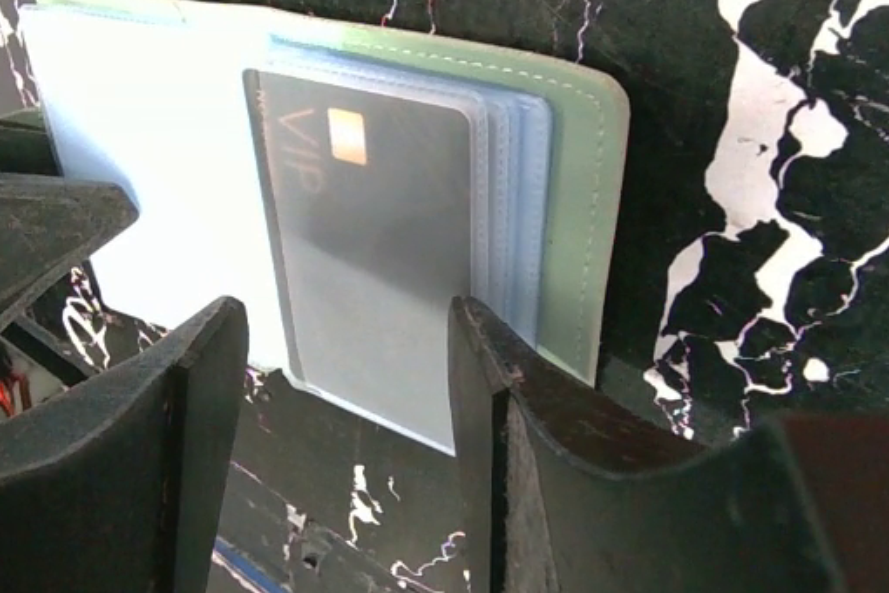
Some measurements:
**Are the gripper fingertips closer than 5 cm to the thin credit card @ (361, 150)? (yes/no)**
yes

